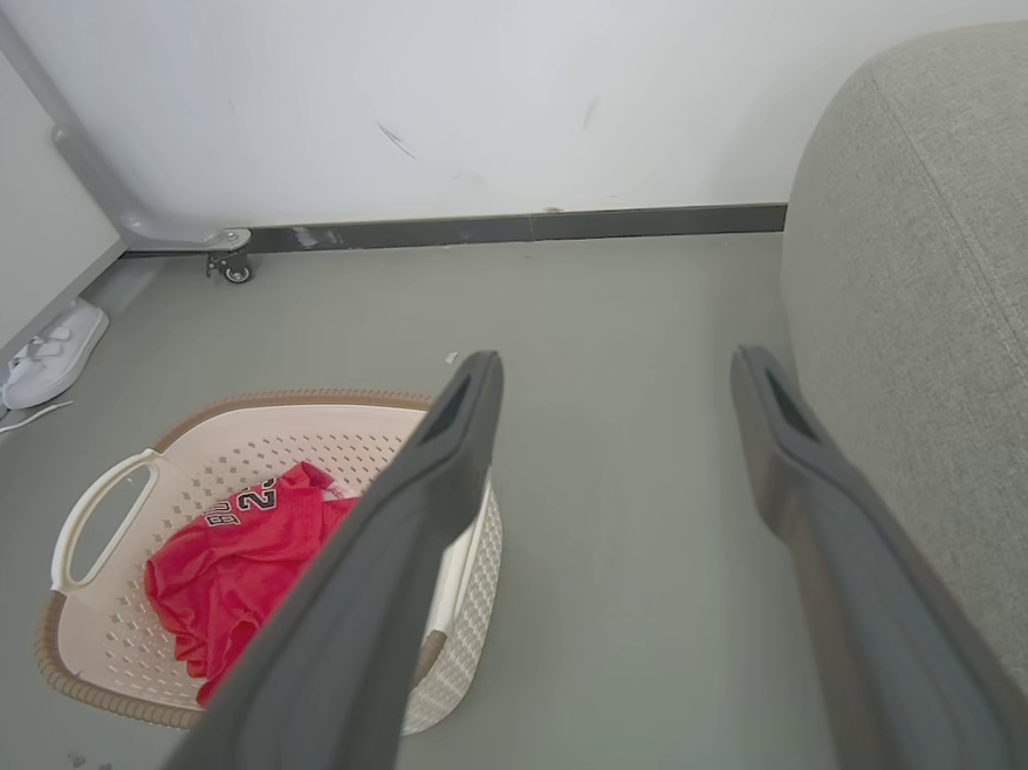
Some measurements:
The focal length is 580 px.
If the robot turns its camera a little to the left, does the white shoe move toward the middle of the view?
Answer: yes
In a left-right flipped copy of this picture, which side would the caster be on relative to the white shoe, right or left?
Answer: left
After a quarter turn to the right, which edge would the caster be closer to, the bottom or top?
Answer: top
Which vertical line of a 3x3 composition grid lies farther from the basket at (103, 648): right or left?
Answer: right
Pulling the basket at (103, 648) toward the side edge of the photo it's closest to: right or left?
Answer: left
